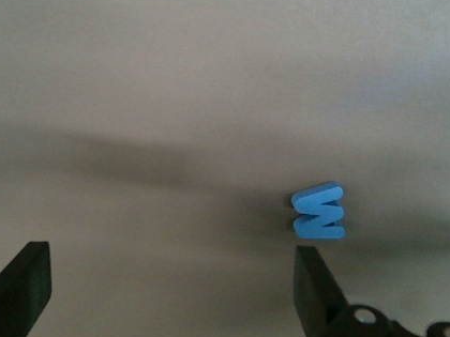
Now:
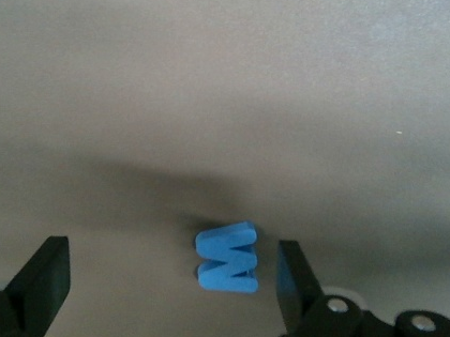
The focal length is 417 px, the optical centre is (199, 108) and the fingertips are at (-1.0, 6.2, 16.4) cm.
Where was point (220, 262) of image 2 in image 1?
[314, 215]
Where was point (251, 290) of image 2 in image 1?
[339, 236]
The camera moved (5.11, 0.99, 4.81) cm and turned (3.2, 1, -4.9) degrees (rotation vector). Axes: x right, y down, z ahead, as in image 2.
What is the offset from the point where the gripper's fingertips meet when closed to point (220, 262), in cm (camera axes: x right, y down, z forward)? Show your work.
Same point in image 1: (314, 215)
Lens distortion: small
Without the rotation = (314, 215) rotated by (-3.2, -1, 4.9) degrees = (297, 249)
Parallax in x = 297 - 220 = 77 px
Pixels from centre = 297 - 199 = 98 px
Depth = (focal length × move right - pixels from centre × move ahead) / parallax = (417 × 5.11 - 98 × 4.81) / 77 = (2130.87 - 471.38) / 77 = 1659.49 / 77 = 21.6 cm
Right of the camera = (x - centre x) × depth / focal length = (220 - 199) × 21.6 / 417 = 1.1 cm
Down from the camera = (y - centre y) × depth / focal length = (262 - 108) × 21.6 / 417 = 8.0 cm
From the fingertips = (right, down, depth) - fingertips = (1.1, 8.0, 21.6) - (-1.0, 6.2, 16.4) = (2.1, 1.8, 5.2) cm
Between the fingers? no
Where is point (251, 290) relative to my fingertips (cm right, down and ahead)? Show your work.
Same point in image 1: (339, 236)
Lens distortion: small
Without the rotation = (339, 236) rotated by (-3.2, -1, 4.9) degrees = (321, 273)
Parallax in x = 321 - 251 = 70 px
Pixels from centre = 321 - 199 = 122 px
Depth = (focal length × move right - pixels from centre × move ahead) / parallax = (417 × 5.11 - 122 × 4.81) / 70 = (2130.87 - 586.82) / 70 = 1544.05 / 70 = 22.1 cm
Right of the camera = (x - centre x) × depth / focal length = (251 - 199) × 22.1 / 417 = 2.8 cm
Down from the camera = (y - centre y) × depth / focal length = (290 - 108) × 22.1 / 417 = 9.6 cm
From the fingertips = (right, down, depth) - fingertips = (2.8, 9.6, 22.1) - (-1.0, 6.2, 16.4) = (3.8, 3.4, 5.7) cm
Between the fingers? no
